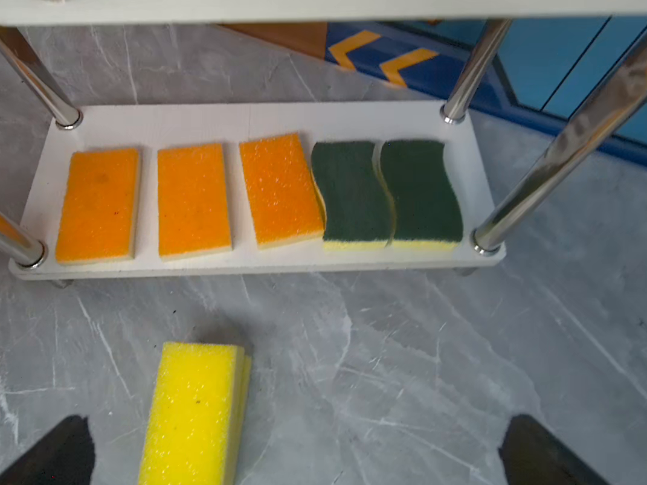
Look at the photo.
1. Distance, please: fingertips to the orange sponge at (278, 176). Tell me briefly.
My estimate: 35cm.
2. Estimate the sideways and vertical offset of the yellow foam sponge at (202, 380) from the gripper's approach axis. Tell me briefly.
It's 9cm left and 20cm down in the gripper's frame.
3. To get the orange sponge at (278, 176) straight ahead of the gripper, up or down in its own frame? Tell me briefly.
Shift down.
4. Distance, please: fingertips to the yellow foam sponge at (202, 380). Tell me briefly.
My estimate: 30cm.
